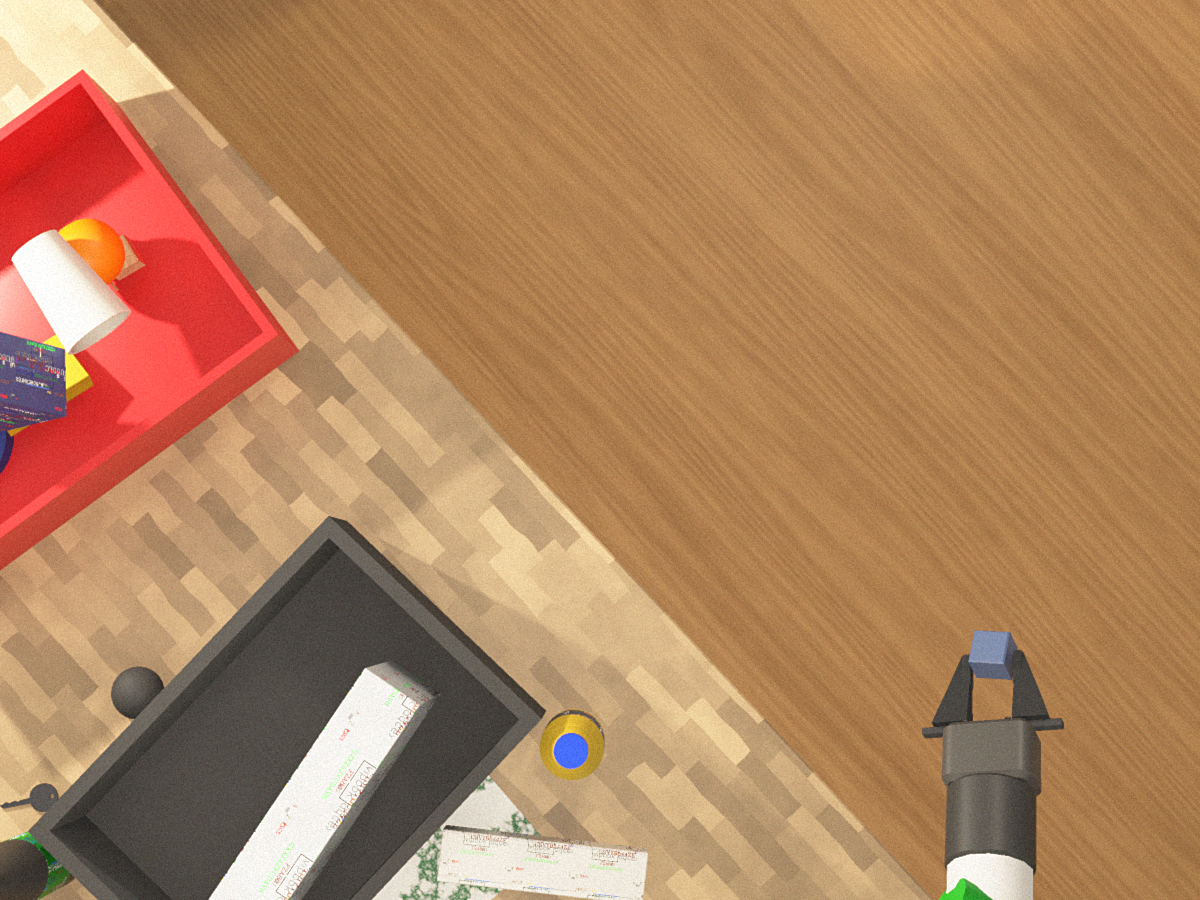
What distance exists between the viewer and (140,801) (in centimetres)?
182.0

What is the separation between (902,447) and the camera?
8.573 feet

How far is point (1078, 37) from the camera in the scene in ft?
8.701

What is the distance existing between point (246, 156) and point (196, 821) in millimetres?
1122

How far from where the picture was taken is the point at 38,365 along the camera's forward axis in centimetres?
170.3

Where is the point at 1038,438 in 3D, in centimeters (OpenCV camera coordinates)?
(58.9, -1.5, 261.3)

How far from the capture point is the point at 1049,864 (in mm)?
2571

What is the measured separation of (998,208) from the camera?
8.647 feet

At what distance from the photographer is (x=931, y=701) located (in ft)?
8.491

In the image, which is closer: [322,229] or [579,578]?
[579,578]

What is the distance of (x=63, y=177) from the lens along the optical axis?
1.864 metres

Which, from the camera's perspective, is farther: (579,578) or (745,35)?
(745,35)

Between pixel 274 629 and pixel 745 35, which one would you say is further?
pixel 745 35

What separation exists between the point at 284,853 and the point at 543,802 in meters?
0.294

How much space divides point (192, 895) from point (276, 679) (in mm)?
214

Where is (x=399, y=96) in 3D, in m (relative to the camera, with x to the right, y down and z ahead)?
(-0.273, -0.482, 2.653)

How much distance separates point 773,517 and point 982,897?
1.200 m
